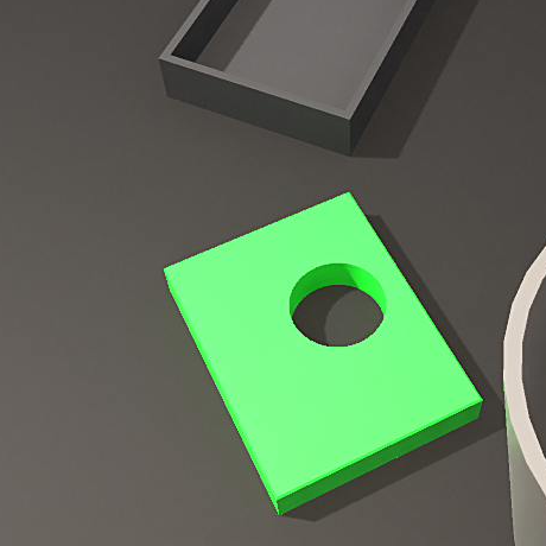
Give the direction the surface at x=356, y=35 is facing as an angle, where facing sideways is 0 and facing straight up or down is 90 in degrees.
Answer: 90
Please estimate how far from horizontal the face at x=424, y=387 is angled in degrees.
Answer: 0
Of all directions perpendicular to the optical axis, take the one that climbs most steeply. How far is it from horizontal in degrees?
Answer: 33
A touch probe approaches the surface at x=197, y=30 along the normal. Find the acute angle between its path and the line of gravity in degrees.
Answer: 89
